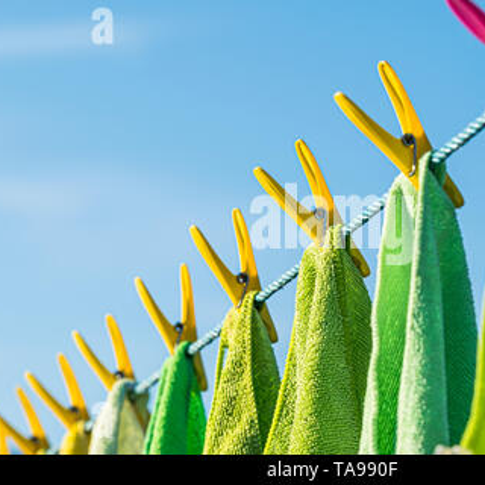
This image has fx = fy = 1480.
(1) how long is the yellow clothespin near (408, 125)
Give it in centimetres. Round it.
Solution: 9 centimetres end to end.
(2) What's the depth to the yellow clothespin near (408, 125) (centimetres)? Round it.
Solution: 81 centimetres, roughly.
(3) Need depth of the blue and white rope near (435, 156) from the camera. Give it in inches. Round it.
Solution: Looks like 31 inches.
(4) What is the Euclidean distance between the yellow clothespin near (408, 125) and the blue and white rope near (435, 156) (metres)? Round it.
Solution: They're about 0.04 metres apart.
